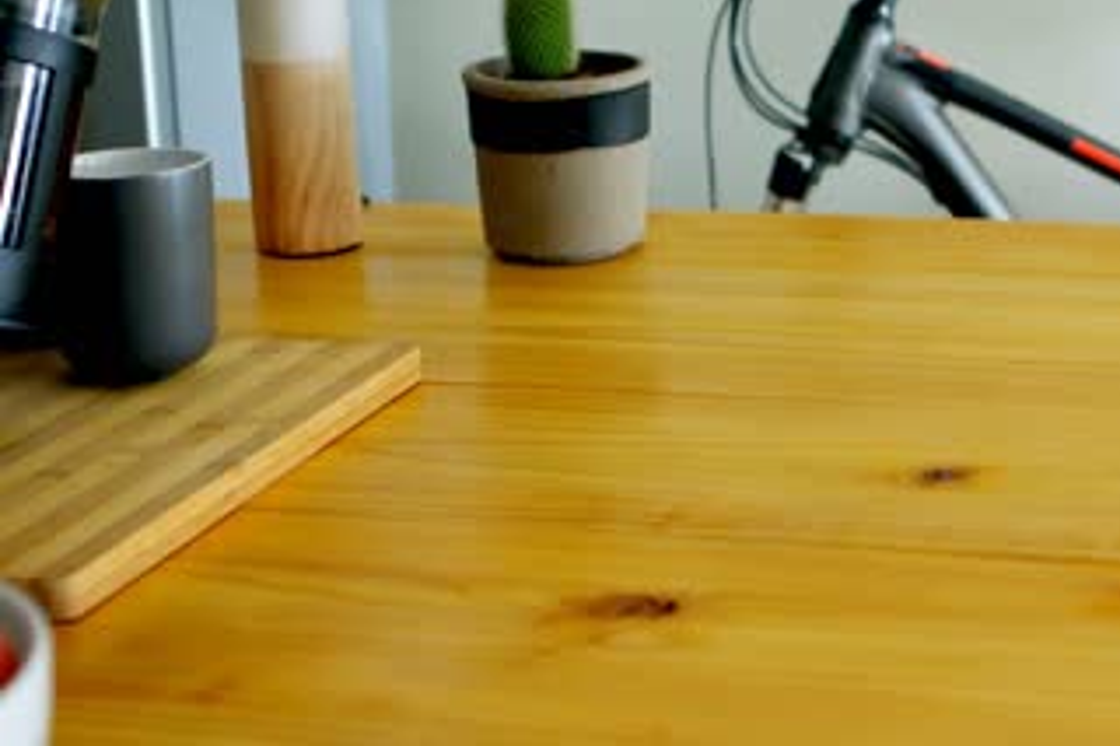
Question: Quick one: is the black and beige pot seen at (561, 159) under 0.2 feet wide? Yes or no?
Answer: No

Question: Is the width of the dark grey cup seen at (138, 264) above 0.2 feet? Yes or no?
Answer: Yes

Question: Is the dark grey cup seen at (138, 264) or the wooden lamp base seen at (299, 113) the nearer one?
Answer: The dark grey cup

Question: distance camera the black and beige pot seen at (561, 159)
No need to be exact.
Answer: 6 feet

